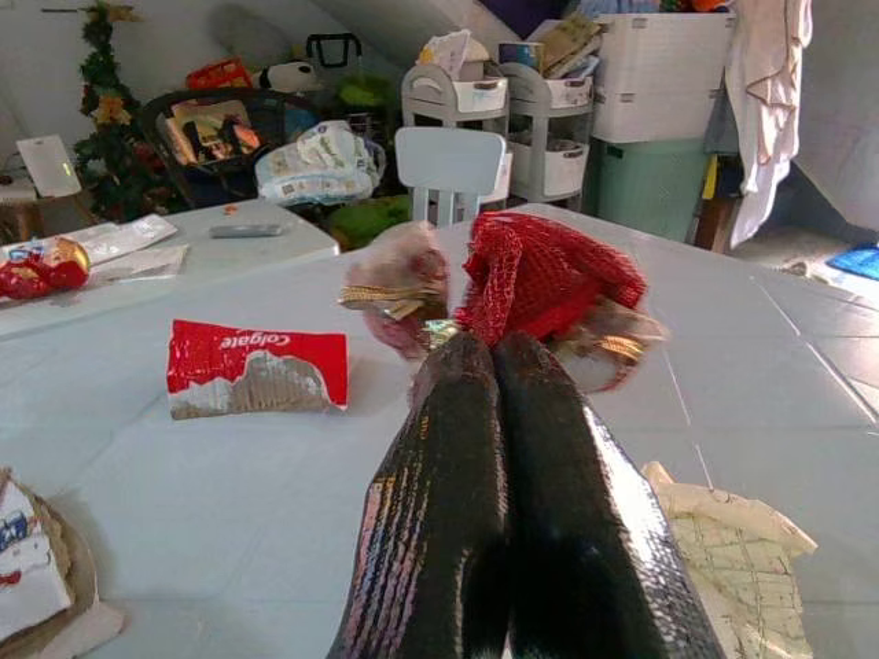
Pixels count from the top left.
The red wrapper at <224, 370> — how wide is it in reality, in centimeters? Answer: 5.0 centimeters.
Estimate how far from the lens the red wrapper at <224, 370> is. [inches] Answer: 13.7 inches.
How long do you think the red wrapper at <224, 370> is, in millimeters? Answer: 110 millimeters.
